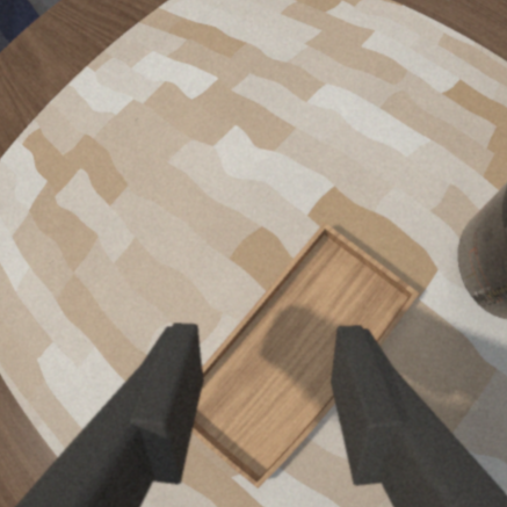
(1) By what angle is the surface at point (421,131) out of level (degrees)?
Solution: 0 deg
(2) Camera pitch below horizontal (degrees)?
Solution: 71 deg
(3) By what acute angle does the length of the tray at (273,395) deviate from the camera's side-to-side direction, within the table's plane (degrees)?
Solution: 49 deg
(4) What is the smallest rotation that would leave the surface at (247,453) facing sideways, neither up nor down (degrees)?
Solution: 90 deg
